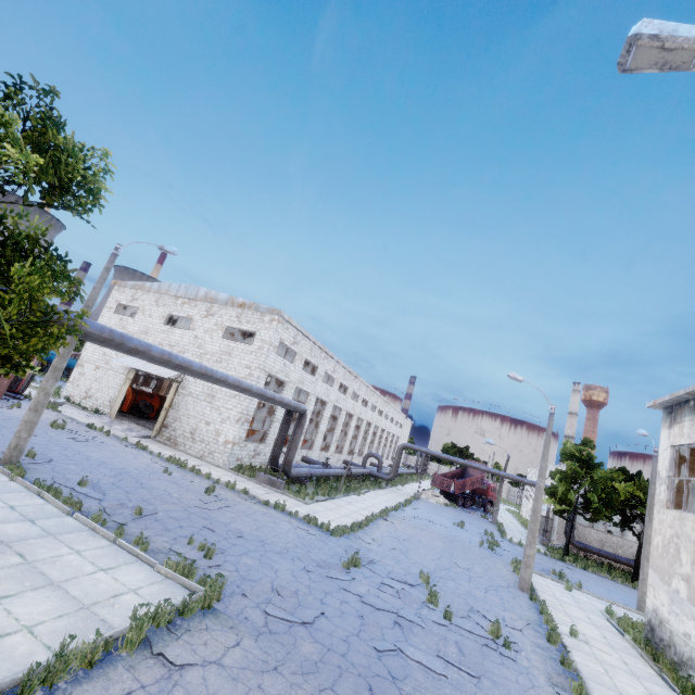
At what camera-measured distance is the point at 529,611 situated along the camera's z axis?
13750 millimetres

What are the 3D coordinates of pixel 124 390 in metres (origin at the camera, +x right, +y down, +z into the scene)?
(-17.15, 3.30, 26.70)

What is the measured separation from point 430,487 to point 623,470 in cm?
3372

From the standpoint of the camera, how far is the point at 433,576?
1448cm

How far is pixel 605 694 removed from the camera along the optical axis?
30.5ft

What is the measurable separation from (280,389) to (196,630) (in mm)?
21248

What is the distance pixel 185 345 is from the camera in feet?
89.9

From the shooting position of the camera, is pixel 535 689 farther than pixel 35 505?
No

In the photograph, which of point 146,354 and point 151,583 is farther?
point 146,354

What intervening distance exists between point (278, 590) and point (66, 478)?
9235mm

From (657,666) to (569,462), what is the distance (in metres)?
19.2

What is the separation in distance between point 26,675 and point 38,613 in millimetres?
1775

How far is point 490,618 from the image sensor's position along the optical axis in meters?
11.8

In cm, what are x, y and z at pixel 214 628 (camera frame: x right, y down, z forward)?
(-273, 576, 712)

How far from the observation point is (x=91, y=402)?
28.7 metres

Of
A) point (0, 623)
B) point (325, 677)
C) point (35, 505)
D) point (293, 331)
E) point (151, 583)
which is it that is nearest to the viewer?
point (0, 623)

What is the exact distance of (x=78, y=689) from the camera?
16.3ft

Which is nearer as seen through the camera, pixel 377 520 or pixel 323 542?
pixel 323 542

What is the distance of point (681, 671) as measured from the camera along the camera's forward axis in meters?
11.6

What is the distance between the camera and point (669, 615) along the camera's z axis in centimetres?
1280

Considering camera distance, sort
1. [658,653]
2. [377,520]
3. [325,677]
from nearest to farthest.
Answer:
[325,677] < [658,653] < [377,520]

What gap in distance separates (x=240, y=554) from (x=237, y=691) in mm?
5403

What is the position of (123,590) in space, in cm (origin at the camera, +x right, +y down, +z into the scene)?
(-479, 519, 743)
